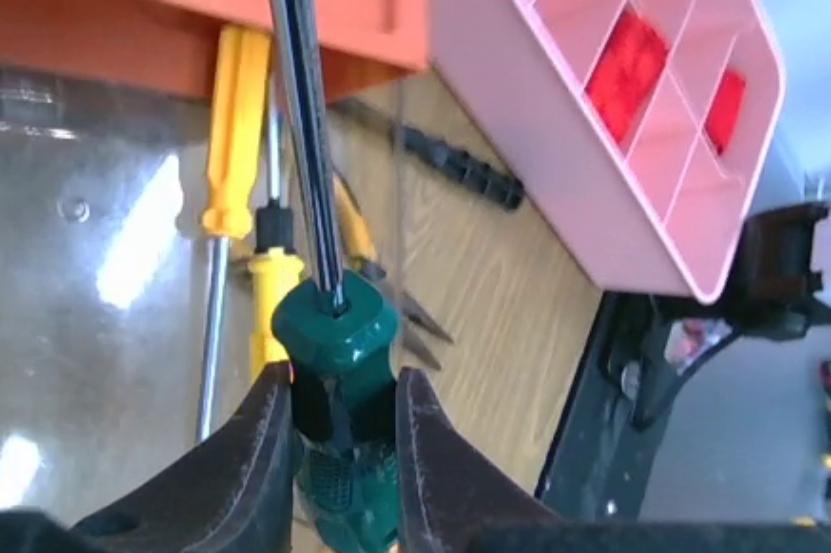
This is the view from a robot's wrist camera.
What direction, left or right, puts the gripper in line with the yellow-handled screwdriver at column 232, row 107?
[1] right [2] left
2

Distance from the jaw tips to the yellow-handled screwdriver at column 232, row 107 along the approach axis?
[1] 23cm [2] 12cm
2

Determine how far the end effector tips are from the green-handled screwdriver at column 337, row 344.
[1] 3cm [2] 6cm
1

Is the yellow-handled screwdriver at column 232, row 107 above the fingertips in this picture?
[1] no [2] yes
2

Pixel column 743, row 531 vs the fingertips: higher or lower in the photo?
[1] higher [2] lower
2

